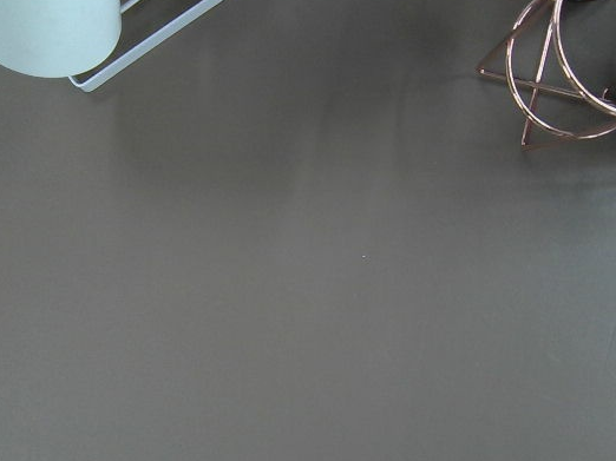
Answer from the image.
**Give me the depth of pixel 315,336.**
375 millimetres.

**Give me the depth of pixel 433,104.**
375 millimetres.

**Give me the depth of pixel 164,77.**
370 millimetres.

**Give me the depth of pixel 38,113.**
368 millimetres.

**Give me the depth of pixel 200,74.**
370 millimetres.

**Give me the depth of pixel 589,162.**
378 millimetres.

